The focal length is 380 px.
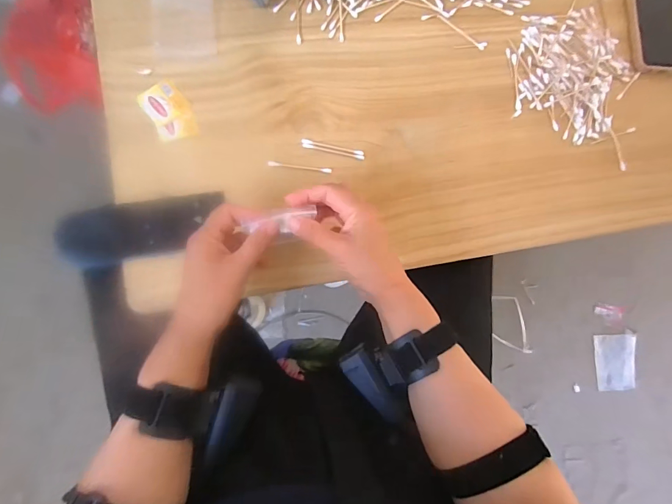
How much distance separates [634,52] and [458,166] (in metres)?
0.30

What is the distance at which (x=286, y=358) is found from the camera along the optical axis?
0.48 metres

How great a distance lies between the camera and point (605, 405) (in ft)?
3.54

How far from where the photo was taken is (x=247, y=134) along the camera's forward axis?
0.42 m

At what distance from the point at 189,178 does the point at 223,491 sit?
0.969ft

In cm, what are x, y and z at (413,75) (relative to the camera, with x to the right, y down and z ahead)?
(9.4, -21.7, 46.1)

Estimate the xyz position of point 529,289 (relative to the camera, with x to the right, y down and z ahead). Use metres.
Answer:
(0.527, 0.103, 1.034)

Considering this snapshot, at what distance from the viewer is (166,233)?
40.2 cm

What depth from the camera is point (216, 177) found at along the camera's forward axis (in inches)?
16.14

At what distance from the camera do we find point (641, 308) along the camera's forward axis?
1.17 m

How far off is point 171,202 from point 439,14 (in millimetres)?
399

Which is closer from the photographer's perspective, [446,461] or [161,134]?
[446,461]

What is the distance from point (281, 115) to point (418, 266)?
23.3cm

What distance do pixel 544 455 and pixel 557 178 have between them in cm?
35.0

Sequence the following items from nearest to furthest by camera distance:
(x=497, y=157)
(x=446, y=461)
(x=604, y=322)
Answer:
(x=446, y=461) → (x=497, y=157) → (x=604, y=322)

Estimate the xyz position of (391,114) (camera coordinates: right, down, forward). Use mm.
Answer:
(67, -165, 453)

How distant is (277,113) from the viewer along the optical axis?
0.43m

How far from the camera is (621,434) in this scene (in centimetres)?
109.7

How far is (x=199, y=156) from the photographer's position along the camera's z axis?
1.340ft

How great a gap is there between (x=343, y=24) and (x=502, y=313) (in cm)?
85.9

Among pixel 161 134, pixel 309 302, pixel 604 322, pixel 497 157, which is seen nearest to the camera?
pixel 161 134

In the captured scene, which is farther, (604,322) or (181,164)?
(604,322)

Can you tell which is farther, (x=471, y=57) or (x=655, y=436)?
(x=655, y=436)
